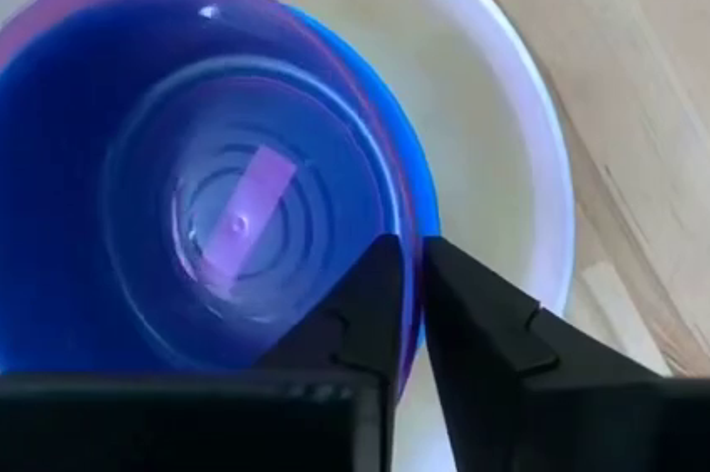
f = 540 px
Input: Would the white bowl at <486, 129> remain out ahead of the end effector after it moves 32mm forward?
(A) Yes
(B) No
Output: (A) Yes
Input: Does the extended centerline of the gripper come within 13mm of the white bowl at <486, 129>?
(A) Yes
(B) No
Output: (B) No
